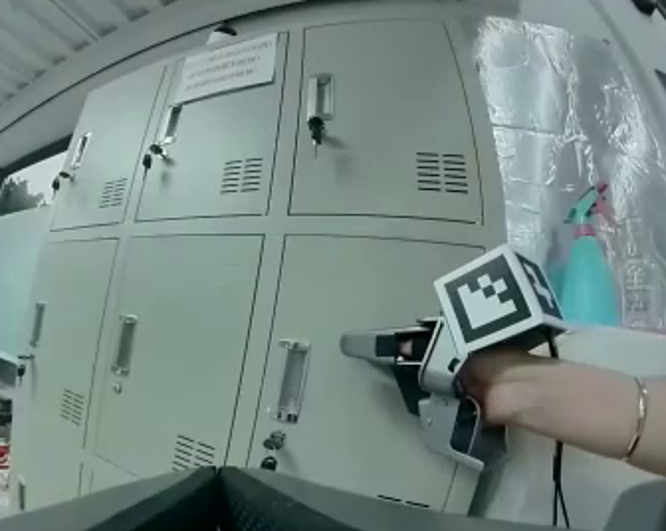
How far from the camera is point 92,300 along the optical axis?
450 mm

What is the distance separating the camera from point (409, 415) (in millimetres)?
353

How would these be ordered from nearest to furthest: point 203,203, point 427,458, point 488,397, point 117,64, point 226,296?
point 488,397 < point 427,458 < point 226,296 < point 203,203 < point 117,64

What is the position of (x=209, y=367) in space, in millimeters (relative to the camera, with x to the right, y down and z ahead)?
(-173, 148, 392)

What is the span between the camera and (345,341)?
0.330m

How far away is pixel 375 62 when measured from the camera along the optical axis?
0.525 metres

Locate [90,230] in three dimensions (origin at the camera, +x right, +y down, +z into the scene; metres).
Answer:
(-0.496, -0.097, 0.500)

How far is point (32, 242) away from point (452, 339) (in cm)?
282.5

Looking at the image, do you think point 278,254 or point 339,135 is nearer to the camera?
point 278,254

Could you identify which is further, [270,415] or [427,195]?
[427,195]

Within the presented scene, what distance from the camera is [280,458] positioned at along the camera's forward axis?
1.124ft

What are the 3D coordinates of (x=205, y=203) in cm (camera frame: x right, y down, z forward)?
(-20.6, -11.2, 47.6)

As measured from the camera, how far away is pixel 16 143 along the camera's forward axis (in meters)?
1.784

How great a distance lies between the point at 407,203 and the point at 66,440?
0.752m

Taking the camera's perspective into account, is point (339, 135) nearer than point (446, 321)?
No

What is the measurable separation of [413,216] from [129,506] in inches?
17.10

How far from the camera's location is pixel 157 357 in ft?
1.325

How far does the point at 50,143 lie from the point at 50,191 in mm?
526

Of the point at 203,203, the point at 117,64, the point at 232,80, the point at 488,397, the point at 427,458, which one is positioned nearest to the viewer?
the point at 488,397

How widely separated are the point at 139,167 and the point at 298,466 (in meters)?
0.617

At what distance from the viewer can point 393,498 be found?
322mm

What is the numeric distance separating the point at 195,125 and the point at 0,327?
8.982ft

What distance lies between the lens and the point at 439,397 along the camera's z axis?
0.255 meters
